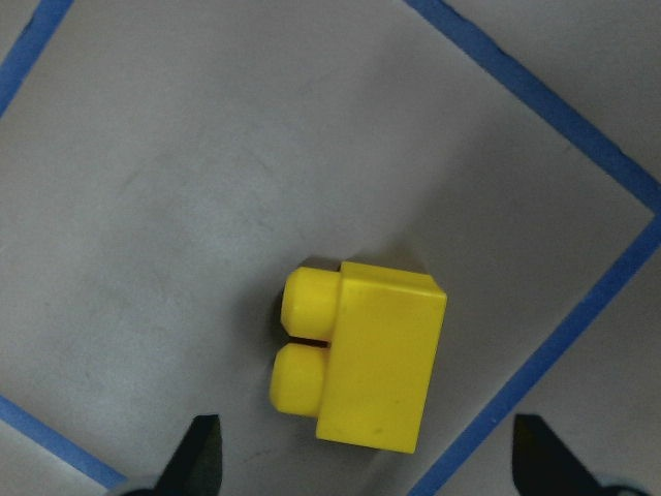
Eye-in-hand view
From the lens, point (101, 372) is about 0.204 metres away.
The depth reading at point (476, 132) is 0.187 metres.
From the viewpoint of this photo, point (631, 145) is 0.188 metres away.
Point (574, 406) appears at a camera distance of 0.208 metres.
